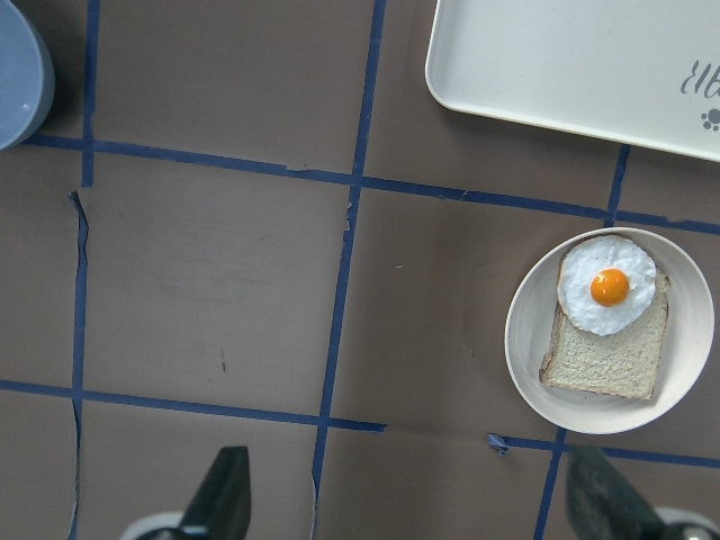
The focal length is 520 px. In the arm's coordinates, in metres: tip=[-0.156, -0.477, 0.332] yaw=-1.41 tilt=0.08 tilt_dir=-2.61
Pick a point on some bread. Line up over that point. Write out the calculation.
Bread: pixel (615, 365)
Spot straight below the gripper: (366, 268)
Gap right in the picture ≈ 0.237 m
Gap up in the picture ≈ -0.092 m
Picture right, in the arm's axes = (cos(yaw), sin(yaw)) = (cos(-1.41), sin(-1.41)) = (0.160, -0.987)
Picture up, in the arm's axes = (-sin(yaw), cos(yaw)) = (0.987, 0.160)
Move = gap right × picture right + gap up × picture up = 0.237 × (0.160, -0.987) + (-0.092) × (0.987, 0.160) = (-0.053, -0.249) m
Goal = tip + move = (-0.156, -0.477) + (-0.053, -0.249) = (-0.209, -0.726) m
Length of the move = √((-0.053)² + (-0.249)²) = 0.255 m
Lined up before the move (within 0.02 m)? 0.255 ≥ 0.02, so no
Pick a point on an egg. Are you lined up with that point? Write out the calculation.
Egg: pixel (605, 284)
Spot straight below the gripper: (366, 268)
Gap right in the picture ≈ 0.212 m
Gap up in the picture ≈ -0.009 m
Picture right, in the arm's axes = (cos(yaw), sin(yaw)) = (cos(-1.41), sin(-1.41)) = (0.160, -0.987)
Picture up, in the arm's axes = (-sin(yaw), cos(yaw)) = (0.987, 0.160)
Move = gap right × picture right + gap up × picture up = 0.212 × (0.160, -0.987) + (-0.009) × (0.987, 0.160) = (0.025, -0.211) m
Goal = tip + move = (-0.156, -0.477) + (0.025, -0.211) = (-0.131, -0.688) m
Length of the move = √(0.025² + (-0.211)²) = 0.212 m
Lined up (within 0.02 m)? 0.212 ≥ 0.02, so no
